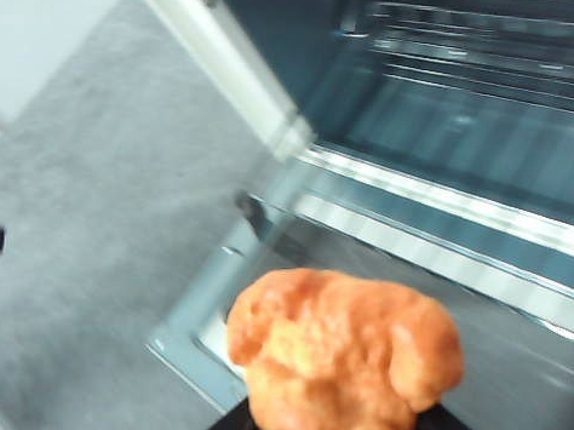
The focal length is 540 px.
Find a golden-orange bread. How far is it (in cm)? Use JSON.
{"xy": [344, 354], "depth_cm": 9.4}
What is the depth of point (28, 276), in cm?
53.6
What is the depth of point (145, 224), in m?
0.497
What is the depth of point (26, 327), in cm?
49.7
